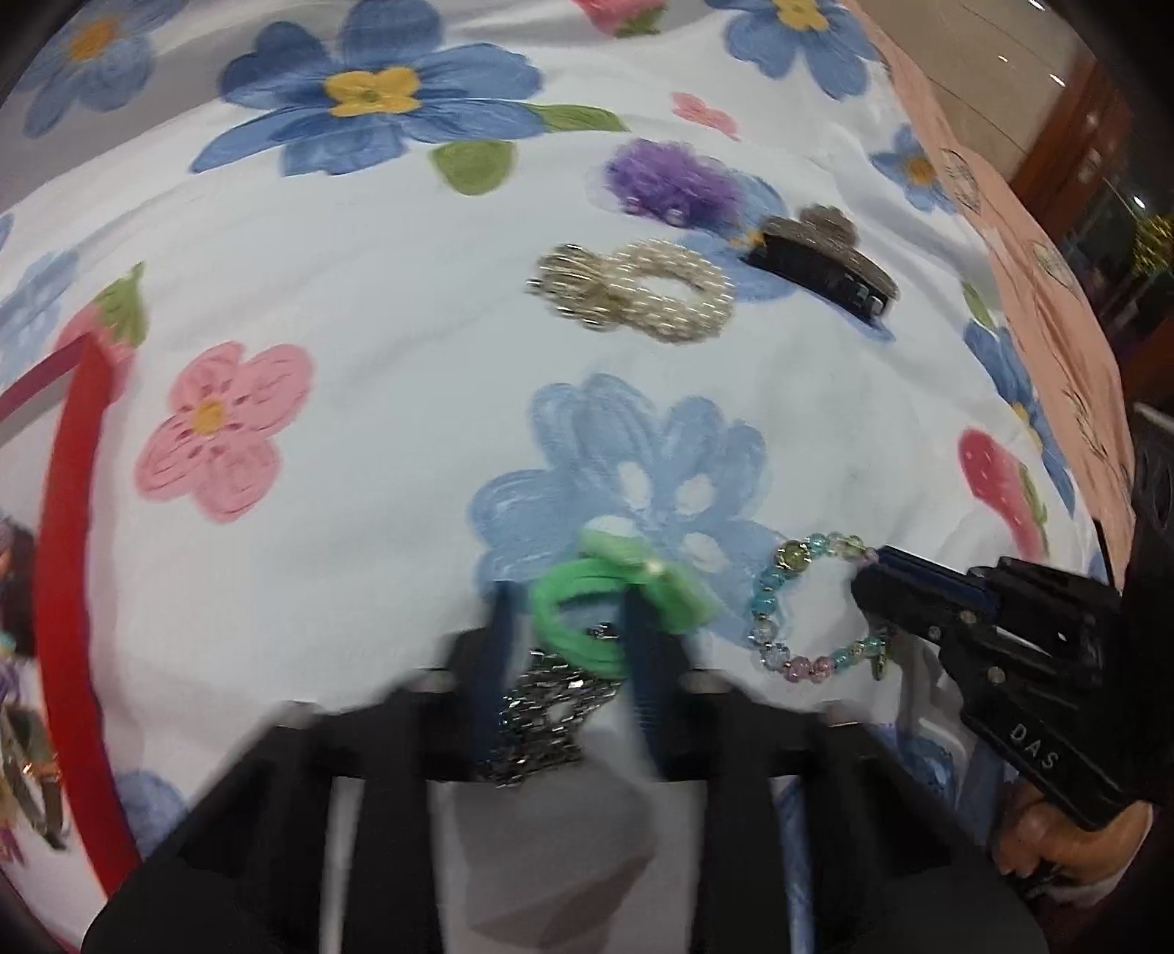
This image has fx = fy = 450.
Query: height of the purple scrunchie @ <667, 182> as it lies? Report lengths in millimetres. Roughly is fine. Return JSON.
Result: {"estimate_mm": 23}
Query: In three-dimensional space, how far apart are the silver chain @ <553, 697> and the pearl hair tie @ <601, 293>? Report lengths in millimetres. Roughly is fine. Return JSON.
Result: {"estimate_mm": 150}
